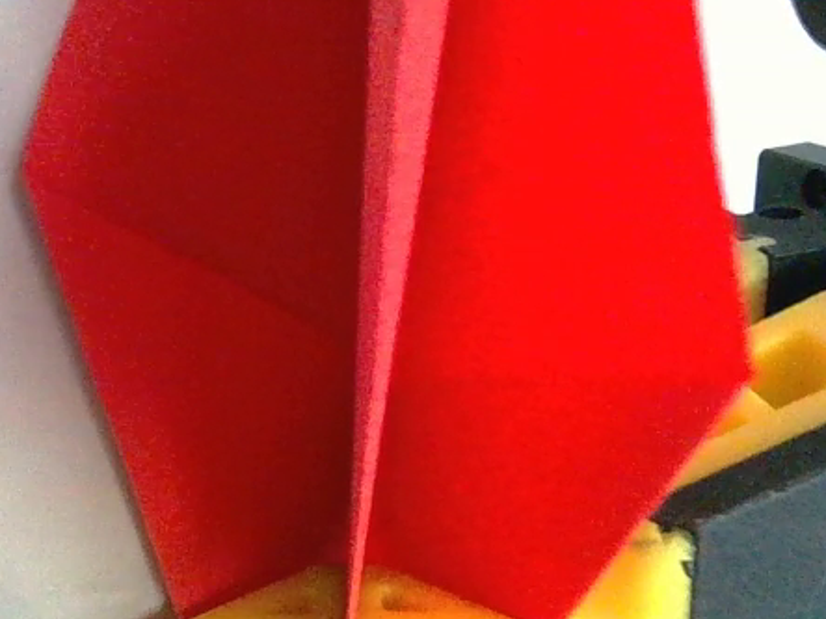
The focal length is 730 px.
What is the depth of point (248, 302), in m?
0.069
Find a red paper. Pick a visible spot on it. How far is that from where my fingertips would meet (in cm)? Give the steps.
Where the fingertips would meet: at (348, 603), depth ~ 9.4 cm
Red paper: at (540, 313), depth ~ 6.5 cm
Ahead = object depth - fingertip depth = 6.5 - 9.4 = -2.9 cm
Right of the fingertips ~ 1.7 cm
Down from the fingertips ~ -3.7 cm
Distance = sqrt(ahead**2 + right**2 + down**2) = sqrt((-2.9)**2 + 1.7**2 + (-3.7)**2) = 5.0 cm
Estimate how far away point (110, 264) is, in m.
0.064
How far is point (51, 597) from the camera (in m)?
0.070
